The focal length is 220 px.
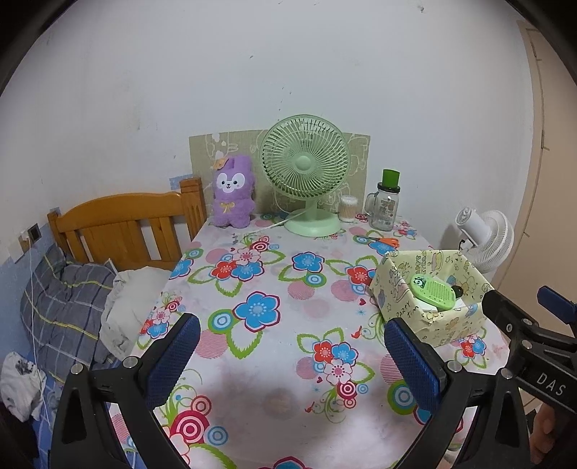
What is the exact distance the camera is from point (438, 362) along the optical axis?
6.3cm

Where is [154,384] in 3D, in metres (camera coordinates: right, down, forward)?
(-0.051, 0.049, 0.060)

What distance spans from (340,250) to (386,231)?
209 mm

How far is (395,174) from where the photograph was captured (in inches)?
22.19

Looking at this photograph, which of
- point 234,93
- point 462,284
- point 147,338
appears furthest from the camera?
point 234,93

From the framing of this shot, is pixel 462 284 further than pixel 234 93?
No

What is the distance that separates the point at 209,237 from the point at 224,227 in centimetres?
7.0

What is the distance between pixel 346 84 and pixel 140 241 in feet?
3.107

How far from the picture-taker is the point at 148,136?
57.0 centimetres

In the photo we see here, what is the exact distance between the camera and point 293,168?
0.478 metres

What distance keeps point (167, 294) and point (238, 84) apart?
618 millimetres

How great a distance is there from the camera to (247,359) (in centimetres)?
29.6

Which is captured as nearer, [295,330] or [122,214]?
[295,330]

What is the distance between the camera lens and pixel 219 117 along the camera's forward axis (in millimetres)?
576

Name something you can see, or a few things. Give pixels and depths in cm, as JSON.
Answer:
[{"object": "green lid", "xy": [391, 178], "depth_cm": 57.1}, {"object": "flowered table", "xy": [273, 360], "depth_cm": 29.7}, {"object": "wooden bed", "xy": [122, 224], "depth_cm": 69.4}, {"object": "cotton-swab jar", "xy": [348, 208], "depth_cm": 67.9}, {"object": "cream cartoon-print box", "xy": [437, 330], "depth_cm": 24.3}, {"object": "purple plush", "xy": [232, 191], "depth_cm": 61.3}]

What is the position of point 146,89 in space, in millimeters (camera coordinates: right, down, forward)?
(-486, -548, 475)

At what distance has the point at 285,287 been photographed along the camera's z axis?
0.435 meters

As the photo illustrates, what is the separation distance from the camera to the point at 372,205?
0.749 metres
